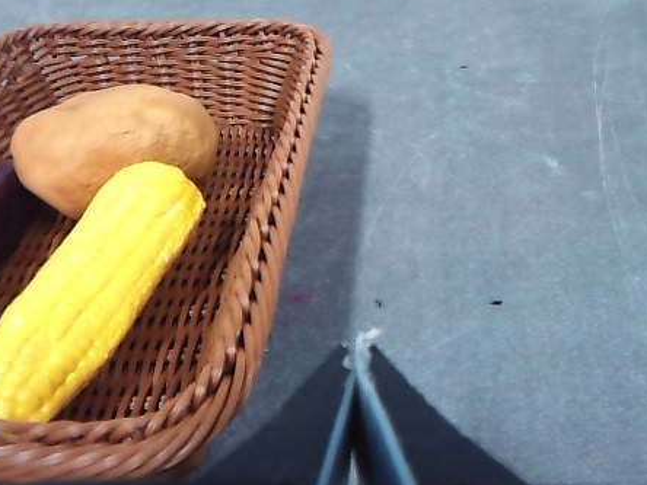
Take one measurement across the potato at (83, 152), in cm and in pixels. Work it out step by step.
Real span ≈ 8.8 cm
Endpoints: (16, 174), (208, 114)
Span in the image = √((208 - 16)² + (174 - 114)²) = 201 px
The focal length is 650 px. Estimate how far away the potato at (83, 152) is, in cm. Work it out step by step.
Distance from the camera = focal length · real span / span in the image = 650 · 8.8 / 201 = 28.5 cm
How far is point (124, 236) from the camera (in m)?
0.251
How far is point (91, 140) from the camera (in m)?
0.284
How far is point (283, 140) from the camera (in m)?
0.291
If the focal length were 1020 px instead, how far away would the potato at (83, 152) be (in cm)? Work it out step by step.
Distance from the camera = focal length · real span / span in the image = 1020 · 8.8 / 201 = 44.7 cm
